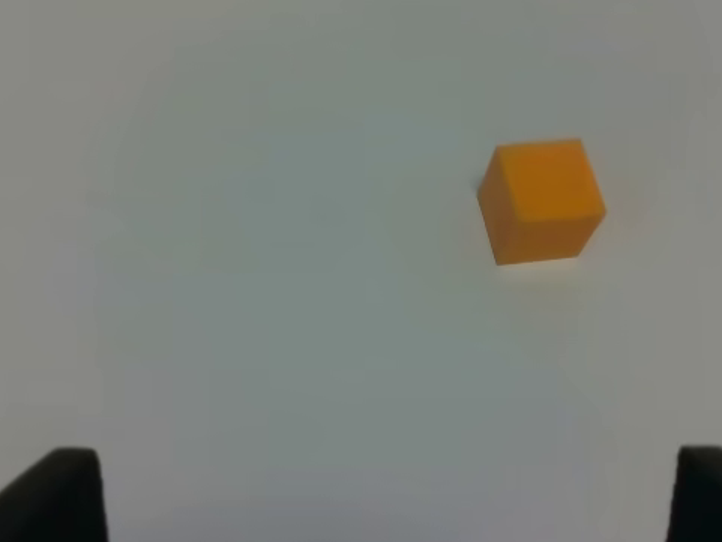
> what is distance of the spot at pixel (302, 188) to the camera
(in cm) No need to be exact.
That's 35 cm.
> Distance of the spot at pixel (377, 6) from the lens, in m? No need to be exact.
Its depth is about 0.40 m.
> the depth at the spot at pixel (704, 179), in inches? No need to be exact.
Somewhere near 15 in.
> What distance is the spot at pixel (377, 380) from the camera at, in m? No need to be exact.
It's 0.31 m away.
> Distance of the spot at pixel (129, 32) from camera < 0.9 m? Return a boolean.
True
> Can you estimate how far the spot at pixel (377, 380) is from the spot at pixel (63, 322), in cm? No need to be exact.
roughly 11 cm
